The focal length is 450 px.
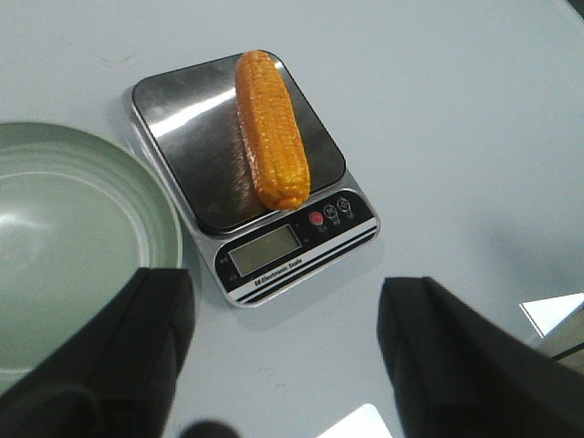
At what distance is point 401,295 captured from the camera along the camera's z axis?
0.10 m

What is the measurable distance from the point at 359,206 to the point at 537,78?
1.162 ft

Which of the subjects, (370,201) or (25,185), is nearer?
(25,185)

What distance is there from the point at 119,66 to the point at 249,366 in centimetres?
28.0

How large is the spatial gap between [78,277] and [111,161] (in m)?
0.09

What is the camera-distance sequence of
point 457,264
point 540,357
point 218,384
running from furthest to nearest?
1. point 457,264
2. point 218,384
3. point 540,357

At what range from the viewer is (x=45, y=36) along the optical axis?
0.39 m

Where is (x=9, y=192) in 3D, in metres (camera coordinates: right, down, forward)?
(-0.201, -0.004, 0.321)

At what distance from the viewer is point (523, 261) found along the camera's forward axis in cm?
43.5

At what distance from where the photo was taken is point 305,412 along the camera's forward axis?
32.1cm

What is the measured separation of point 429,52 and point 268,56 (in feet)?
0.84

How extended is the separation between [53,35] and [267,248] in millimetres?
270

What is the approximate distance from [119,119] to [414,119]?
0.963 feet

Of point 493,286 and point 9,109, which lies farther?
point 493,286

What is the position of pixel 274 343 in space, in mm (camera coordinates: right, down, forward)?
(-14, 108, 336)

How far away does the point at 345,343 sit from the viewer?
35.1 cm

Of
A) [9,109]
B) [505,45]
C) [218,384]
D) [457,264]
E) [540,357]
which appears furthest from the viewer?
[505,45]

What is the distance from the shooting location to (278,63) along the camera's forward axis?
0.40 m

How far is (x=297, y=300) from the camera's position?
35.5 centimetres

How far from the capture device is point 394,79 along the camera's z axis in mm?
496

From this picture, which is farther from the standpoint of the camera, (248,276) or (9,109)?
(9,109)

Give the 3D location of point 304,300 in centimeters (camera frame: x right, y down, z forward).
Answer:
(0.9, 8.1, 35.7)

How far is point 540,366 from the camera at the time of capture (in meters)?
0.07
